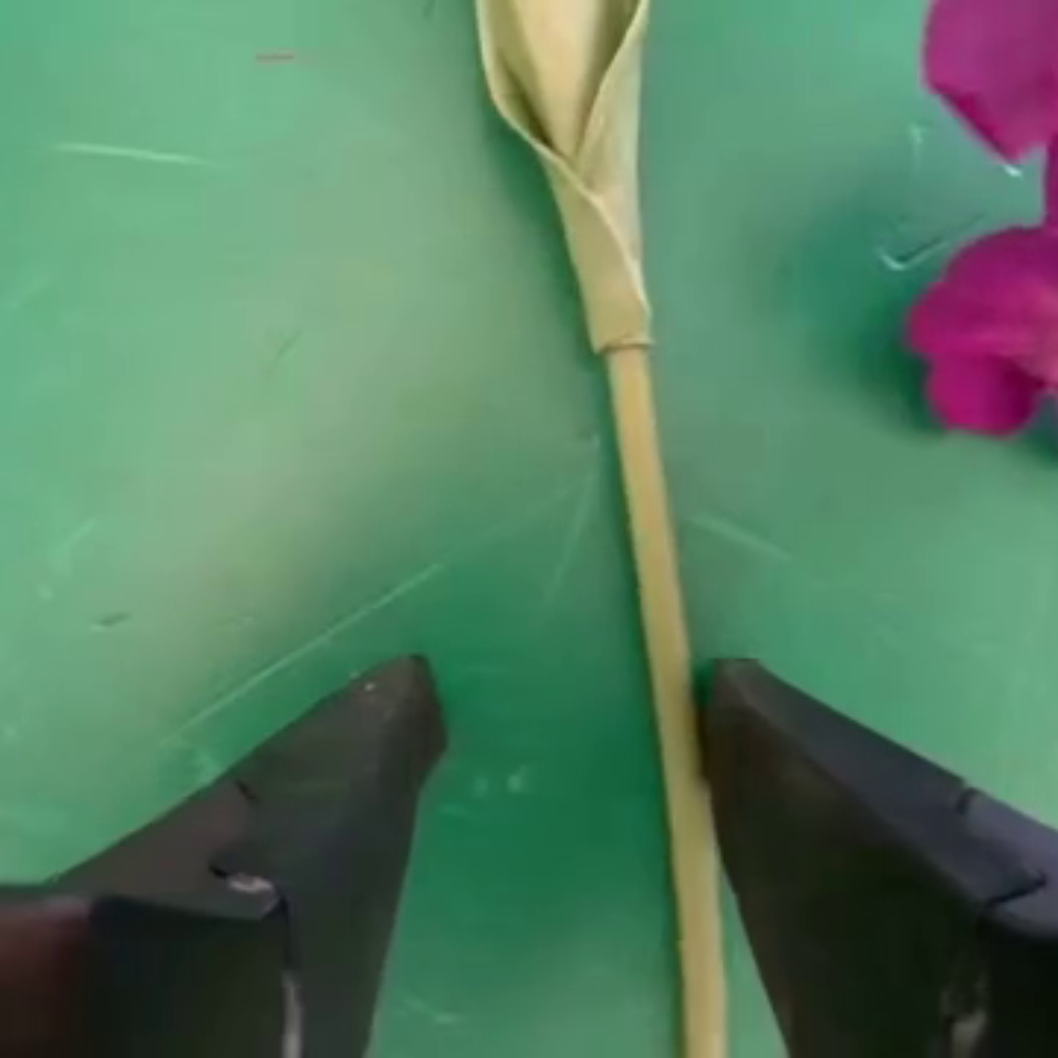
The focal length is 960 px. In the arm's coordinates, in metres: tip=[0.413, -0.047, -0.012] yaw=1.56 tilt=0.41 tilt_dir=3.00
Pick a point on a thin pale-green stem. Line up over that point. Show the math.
Thin pale-green stem: pixel (650, 559)
Spot straight below the gripper: (532, 704)
Error right in the image: about 0.012 m
Error up in the image: about 0.016 m
Image right, in the arm's axes = (cos(yaw), sin(yaw)) = (cos(1.56), sin(1.56)) = (0.011, 1.000)
Image up, in the arm's axes = (-sin(yaw), cos(yaw)) = (-1.000, 0.011)
Move = error right * image right + error up * image up = 0.012 * (0.011, 1.000) + 0.016 * (-1.000, 0.011) = (-0.016, 0.012) m
Target = tip + move = (0.413, -0.047) + (-0.016, 0.012) = (0.397, -0.035) m
Length of the move = sqrt((-0.016)^2 + 0.012^2) = 0.02000 m
Lined up already (within 0.02 m)? 0.02000 >= 0.02, so no
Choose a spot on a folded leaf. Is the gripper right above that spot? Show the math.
Folded leaf: pixel (574, 107)
Spot straight below the gripper: (532, 704)
Error right in the image: about 0.003 m
Error up in the image: about 0.064 m
Image right, in the arm's axes = (cos(yaw), sin(yaw)) = (cos(1.56), sin(1.56)) = (0.011, 1.000)
Image up, in the arm's axes = (-sin(yaw), cos(yaw)) = (-1.000, 0.011)
Move = error right * image right + error up * image up = 0.003 * (0.011, 1.000) + 0.064 * (-1.000, 0.011) = (-0.064, 0.004) m
Target = tip + move = (0.413, -0.047) + (-0.064, 0.004) = (0.349, -0.043) m
Length of the move = sqrt((-0.064)^2 + 0.004^2) = 0.064 m
Lined up (within 0.02 m)? 0.064 >= 0.02, so no
